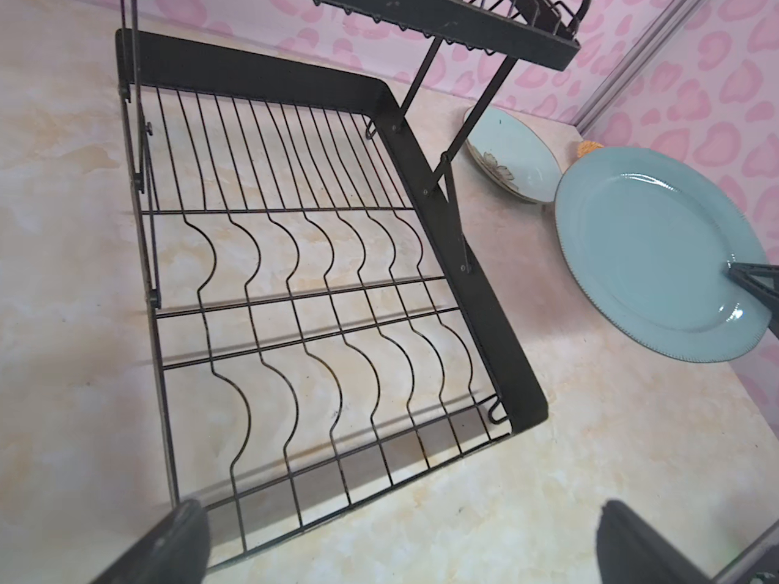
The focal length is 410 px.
On screen, relative to the black dish rack @ (342,367), is the large plain grey-blue plate @ (652,230) up or down?
up
Is the large plain grey-blue plate @ (652,230) to the left of the robot's fingers? True or false?
false
Would a 20 centimeters advance along the gripper axis move the fingertips beyond the level of the large plain grey-blue plate @ (652,230)? True or false?
false
Can you tell if the black dish rack @ (342,367) is to the left of your hand? True or false?
true
If the camera-carrying gripper advances 10 centimeters, do the fingertips stop short of the point even with the black dish rack @ (342,367)? True or false?
true
